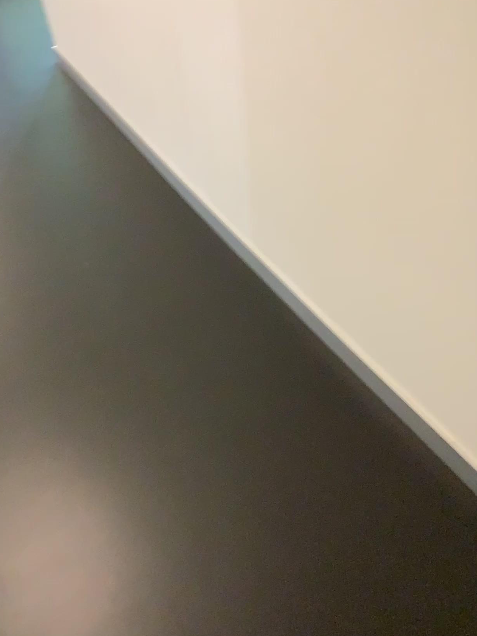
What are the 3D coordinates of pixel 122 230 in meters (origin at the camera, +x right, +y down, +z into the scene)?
(-0.44, -0.33, 2.34)

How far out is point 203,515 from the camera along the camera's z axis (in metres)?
1.46

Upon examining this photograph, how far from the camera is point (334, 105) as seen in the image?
1324mm

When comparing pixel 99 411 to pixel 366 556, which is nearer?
pixel 366 556

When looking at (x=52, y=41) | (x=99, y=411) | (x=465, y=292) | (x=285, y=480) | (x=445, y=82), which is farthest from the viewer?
(x=52, y=41)

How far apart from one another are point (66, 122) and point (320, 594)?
2.54 metres

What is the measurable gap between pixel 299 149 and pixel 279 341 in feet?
1.91

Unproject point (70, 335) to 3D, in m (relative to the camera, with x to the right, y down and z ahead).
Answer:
(-0.53, 0.06, 1.95)

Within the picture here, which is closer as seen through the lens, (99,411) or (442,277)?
(442,277)

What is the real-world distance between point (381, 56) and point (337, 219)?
439mm

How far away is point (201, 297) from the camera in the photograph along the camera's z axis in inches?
79.4

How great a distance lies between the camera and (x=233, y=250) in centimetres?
218

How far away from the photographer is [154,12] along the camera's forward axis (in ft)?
6.58

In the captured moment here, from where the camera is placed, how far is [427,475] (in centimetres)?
148

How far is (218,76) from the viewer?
5.80ft

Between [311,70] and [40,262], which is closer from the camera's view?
[311,70]

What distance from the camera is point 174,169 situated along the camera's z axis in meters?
2.49

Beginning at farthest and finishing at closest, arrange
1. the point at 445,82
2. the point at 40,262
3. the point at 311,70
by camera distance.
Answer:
the point at 40,262 → the point at 311,70 → the point at 445,82

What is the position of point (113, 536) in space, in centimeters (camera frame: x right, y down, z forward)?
(-29, 51, 144)

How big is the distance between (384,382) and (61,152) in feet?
6.36

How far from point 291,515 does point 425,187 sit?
791 millimetres

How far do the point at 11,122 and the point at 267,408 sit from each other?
7.33ft

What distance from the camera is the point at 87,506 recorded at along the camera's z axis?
1.50 metres
